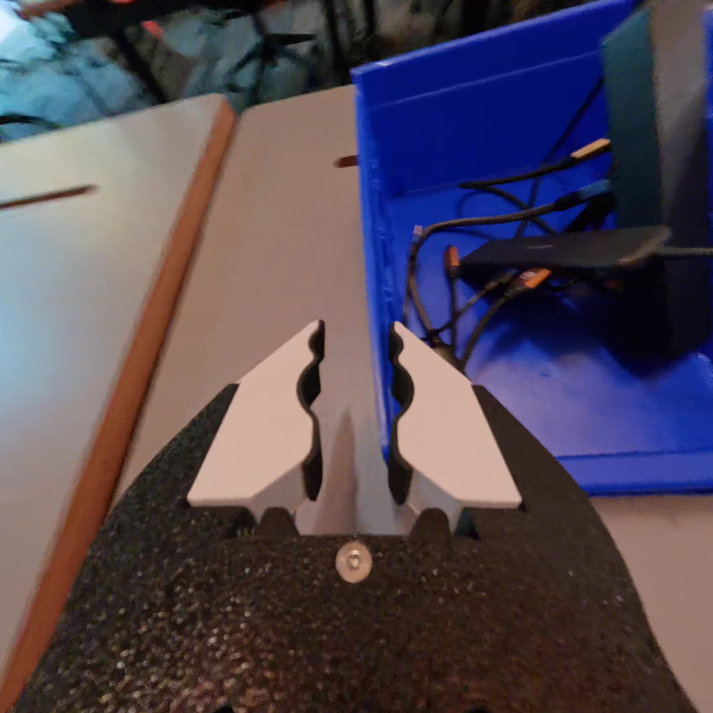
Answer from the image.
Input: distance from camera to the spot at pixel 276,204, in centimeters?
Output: 34.3 cm
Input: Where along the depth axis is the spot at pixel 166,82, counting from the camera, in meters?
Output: 1.843 m
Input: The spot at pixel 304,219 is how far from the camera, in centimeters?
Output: 32.3 cm
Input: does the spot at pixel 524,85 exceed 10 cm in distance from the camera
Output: Yes
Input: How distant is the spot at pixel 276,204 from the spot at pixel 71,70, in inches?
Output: 175.3 in
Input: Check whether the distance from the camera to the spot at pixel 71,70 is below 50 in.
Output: No
